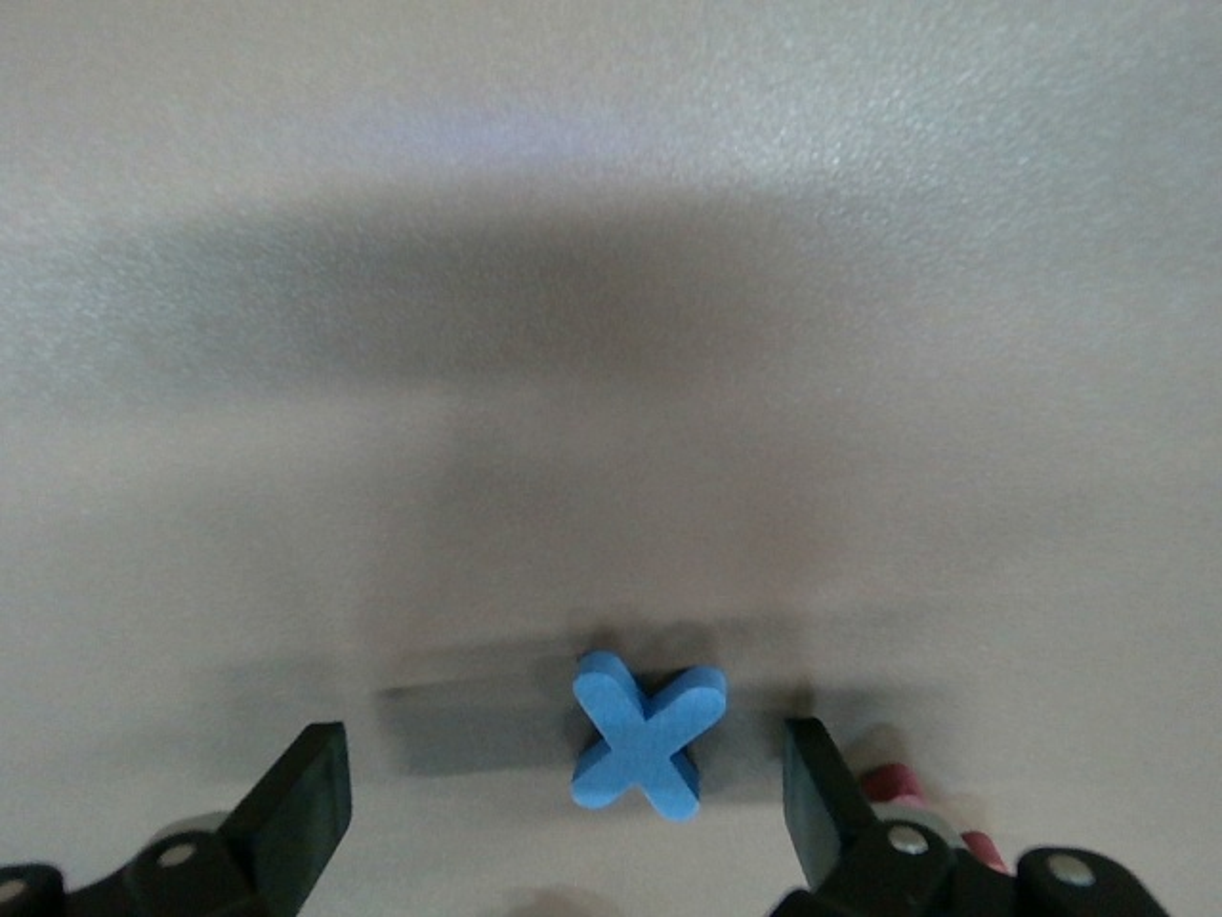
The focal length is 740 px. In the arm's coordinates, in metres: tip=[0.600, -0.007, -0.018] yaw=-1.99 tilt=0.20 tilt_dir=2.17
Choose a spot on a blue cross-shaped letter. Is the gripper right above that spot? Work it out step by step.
Blue cross-shaped letter: pixel (646, 730)
Going straight down, the gripper lands at: (566, 730)
Gap right in the image ≈ 0.018 m
Gap up in the image ≈ 0.016 m
Image right, in the arm's axes = (cos(yaw), sin(yaw)) = (cos(-1.99), sin(-1.99)) = (-0.407, -0.913)
Image up, in the arm's axes = (-sin(yaw), cos(yaw)) = (0.913, -0.407)
Move = gap right × image right + gap up × image up = 0.018 × (-0.407, -0.913) + 0.016 × (0.913, -0.407) = (0.007, -0.023) m
New position = tip + move = (0.600, -0.007) + (0.007, -0.023) = (0.607, -0.030) m
Length of the move = √(0.007² + (-0.023)²) = 0.024 m
Lined up (within 0.02 m)? 0.024 ≥ 0.02, so no
